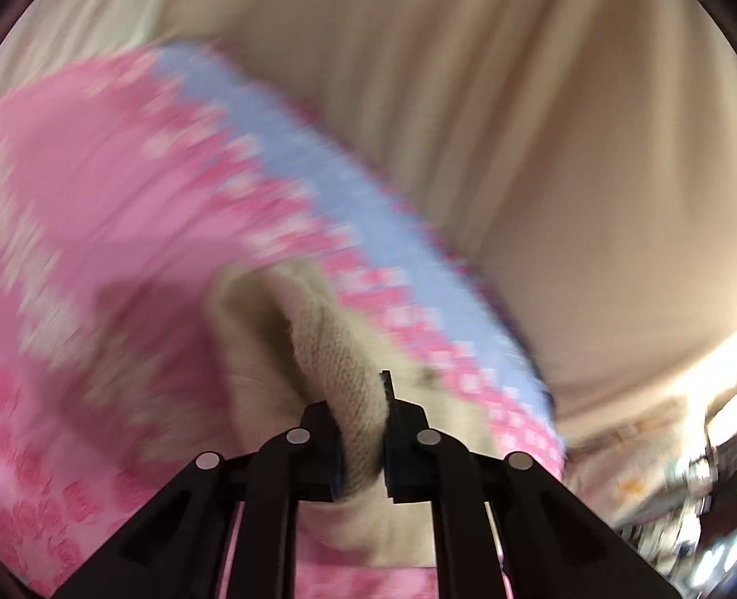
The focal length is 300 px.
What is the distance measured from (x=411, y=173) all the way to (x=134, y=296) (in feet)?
1.649

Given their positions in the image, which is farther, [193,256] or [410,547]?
[193,256]

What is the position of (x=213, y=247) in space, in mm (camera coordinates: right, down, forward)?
(-154, -52, 267)

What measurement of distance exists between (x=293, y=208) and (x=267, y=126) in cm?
17.0

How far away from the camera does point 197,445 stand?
0.184 m

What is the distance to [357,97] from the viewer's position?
45.4cm

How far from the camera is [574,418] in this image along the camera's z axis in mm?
664

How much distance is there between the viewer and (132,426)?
157mm

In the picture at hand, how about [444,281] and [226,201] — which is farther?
[444,281]

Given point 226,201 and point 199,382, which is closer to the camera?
point 199,382

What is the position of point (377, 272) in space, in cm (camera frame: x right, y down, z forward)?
(1.3, -3.9, 43.5)

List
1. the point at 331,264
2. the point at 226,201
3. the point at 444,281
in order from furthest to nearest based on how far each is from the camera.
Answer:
the point at 444,281 → the point at 331,264 → the point at 226,201

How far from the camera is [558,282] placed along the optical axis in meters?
0.510

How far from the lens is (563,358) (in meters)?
0.631

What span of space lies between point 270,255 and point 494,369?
48.7 cm

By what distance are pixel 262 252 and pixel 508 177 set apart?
0.404 m

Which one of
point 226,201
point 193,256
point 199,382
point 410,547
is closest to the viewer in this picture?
point 410,547

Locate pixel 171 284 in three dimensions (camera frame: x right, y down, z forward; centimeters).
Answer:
(-17.5, -1.4, 22.5)

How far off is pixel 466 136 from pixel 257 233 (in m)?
0.365

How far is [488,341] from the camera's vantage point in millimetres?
589

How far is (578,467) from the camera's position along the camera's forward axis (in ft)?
2.208

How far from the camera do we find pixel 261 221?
32.5 cm

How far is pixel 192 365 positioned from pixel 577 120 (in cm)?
55.8
